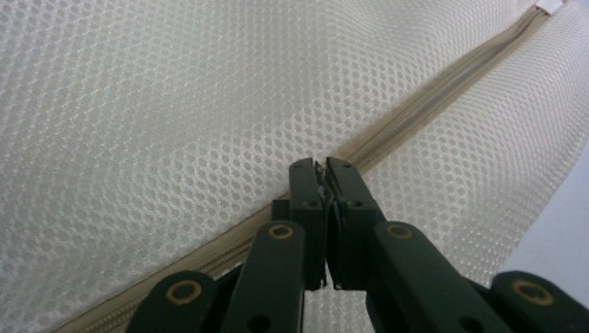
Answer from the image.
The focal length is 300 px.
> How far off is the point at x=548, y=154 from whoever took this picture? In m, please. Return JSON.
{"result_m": 0.153}
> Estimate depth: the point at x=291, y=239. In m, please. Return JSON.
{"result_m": 0.066}
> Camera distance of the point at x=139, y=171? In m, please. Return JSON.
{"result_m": 0.091}
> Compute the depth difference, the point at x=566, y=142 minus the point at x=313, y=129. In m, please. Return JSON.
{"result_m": 0.053}
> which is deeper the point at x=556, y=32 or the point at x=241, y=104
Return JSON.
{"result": "point at x=556, y=32"}
